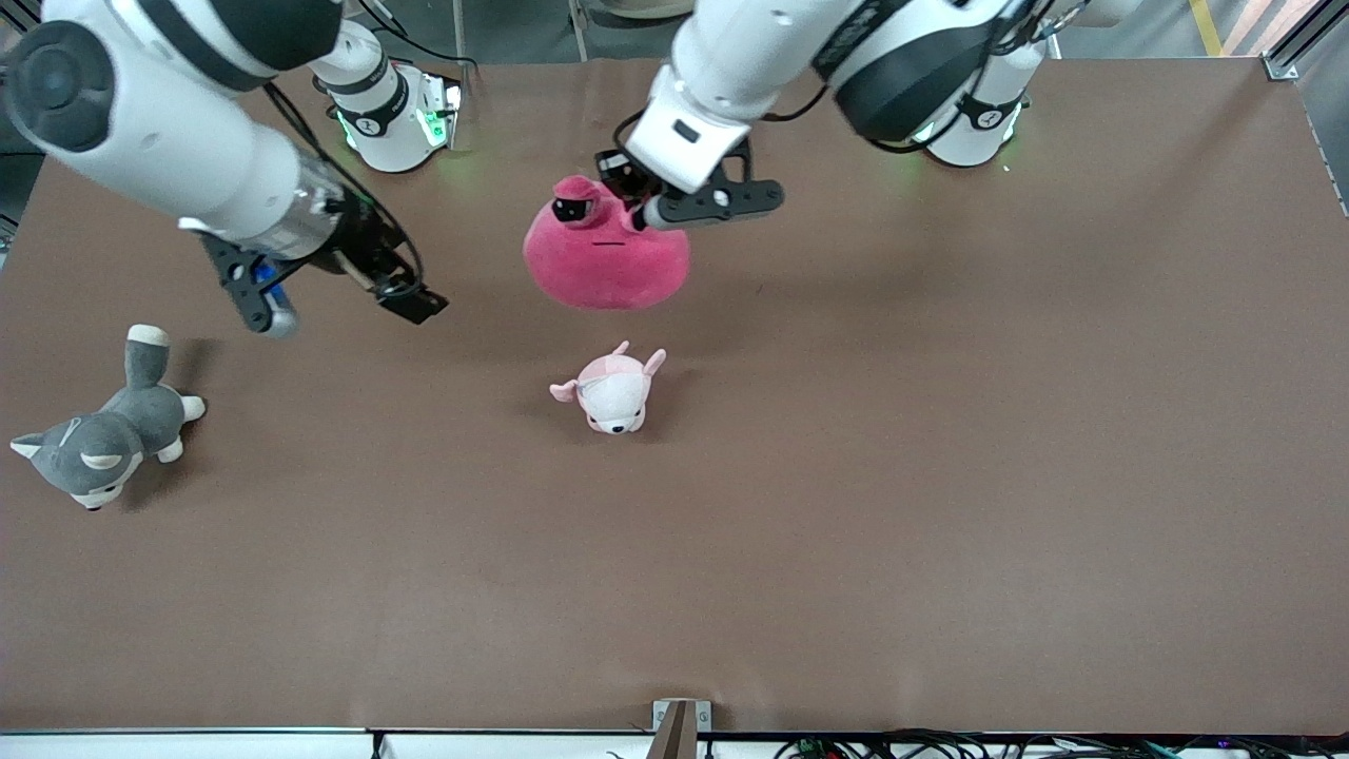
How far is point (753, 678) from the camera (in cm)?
97.7
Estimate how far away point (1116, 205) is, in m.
1.246
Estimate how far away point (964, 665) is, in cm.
97.8
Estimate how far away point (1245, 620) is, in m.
0.989
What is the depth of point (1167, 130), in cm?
130.5
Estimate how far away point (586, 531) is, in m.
1.057
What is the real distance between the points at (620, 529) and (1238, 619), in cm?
89.6
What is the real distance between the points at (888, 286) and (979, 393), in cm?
23.4
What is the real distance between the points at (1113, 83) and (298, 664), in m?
1.734
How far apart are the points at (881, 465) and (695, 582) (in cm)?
34.0
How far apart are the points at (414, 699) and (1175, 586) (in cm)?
110.5
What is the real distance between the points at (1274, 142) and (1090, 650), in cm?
102.4
